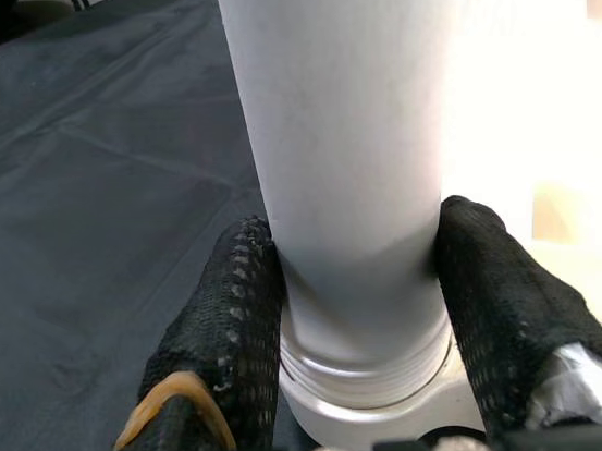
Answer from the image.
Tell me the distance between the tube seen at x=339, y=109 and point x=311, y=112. 0.4 centimetres
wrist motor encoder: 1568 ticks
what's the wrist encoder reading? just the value 1568 ticks
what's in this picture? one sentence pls Two black textured gripper fingers are on either side of a white cylinder standing on a white ringed base, with dark cloth to the left and a bright, washed-out area to the right.
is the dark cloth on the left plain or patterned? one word Plain
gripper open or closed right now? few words Partly open, around an object
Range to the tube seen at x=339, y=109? 6.4 centimetres
